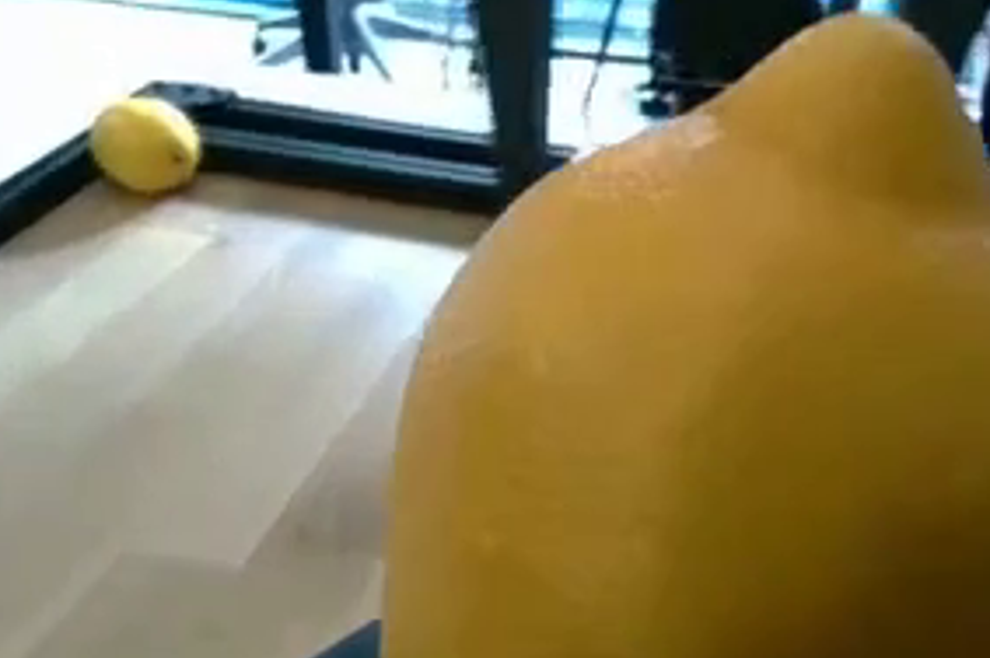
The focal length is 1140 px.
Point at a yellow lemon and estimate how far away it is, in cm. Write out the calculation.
Pixel: (148, 148)
Endpoints: (92, 147), (201, 147)
Span in pixels = 201 - 92 = 109 px
Real span: about 6.3 cm
Depth = focal length * real span / span in pixels = 1140 * 6.3 / 109 = 65.9 cm
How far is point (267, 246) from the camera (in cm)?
61.5
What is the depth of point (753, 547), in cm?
6.4
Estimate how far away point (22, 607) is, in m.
0.399
